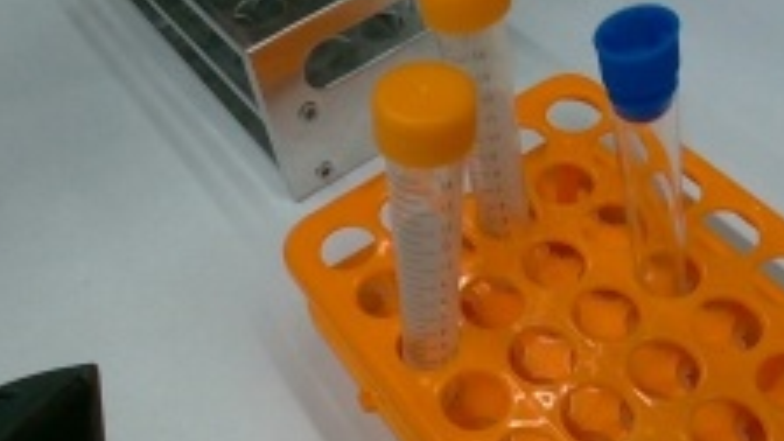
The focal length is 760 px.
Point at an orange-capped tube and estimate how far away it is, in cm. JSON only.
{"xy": [425, 99], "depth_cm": 14.6}
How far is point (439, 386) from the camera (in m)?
0.205
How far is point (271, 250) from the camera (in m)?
0.306
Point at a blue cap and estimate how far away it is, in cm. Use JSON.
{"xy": [635, 40], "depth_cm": 14.9}
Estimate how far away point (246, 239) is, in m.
0.311
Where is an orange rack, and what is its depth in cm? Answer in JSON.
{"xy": [624, 428], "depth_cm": 19.5}
